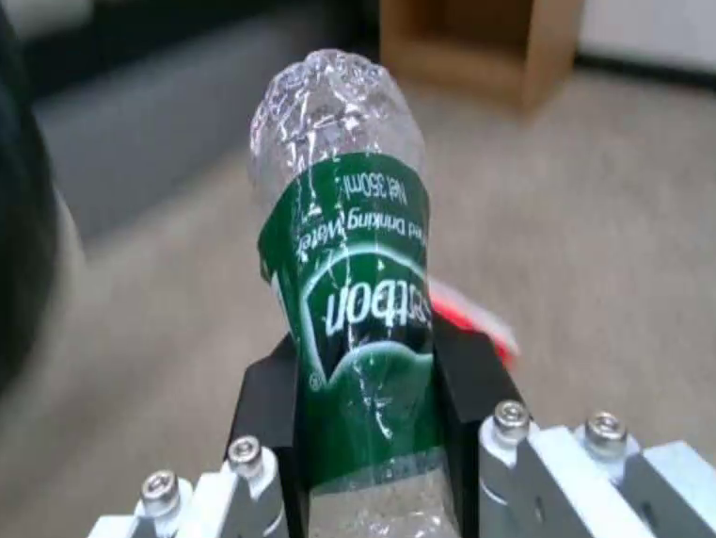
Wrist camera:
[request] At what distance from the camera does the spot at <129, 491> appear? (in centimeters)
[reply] Around 46 centimetres
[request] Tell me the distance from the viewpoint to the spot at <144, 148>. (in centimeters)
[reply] Around 80 centimetres
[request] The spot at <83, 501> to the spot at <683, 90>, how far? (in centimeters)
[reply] Around 130 centimetres
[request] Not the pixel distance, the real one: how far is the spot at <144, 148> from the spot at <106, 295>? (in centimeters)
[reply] Around 23 centimetres
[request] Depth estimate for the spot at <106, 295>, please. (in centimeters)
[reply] Around 67 centimetres
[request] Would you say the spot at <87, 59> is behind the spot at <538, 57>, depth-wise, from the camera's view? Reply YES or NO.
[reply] NO
